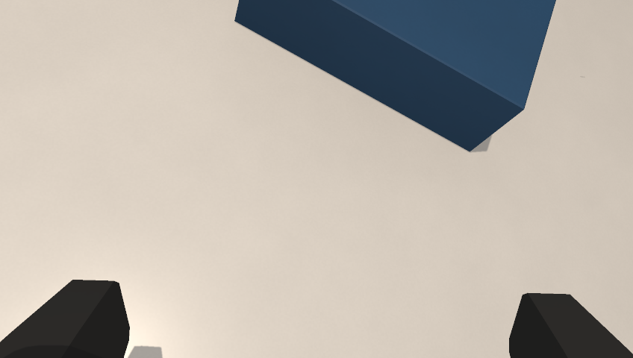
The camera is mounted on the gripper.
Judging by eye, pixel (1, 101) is 16.8 cm from the camera.
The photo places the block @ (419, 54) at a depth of 17.8 cm.
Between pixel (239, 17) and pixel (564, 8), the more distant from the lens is pixel (564, 8).
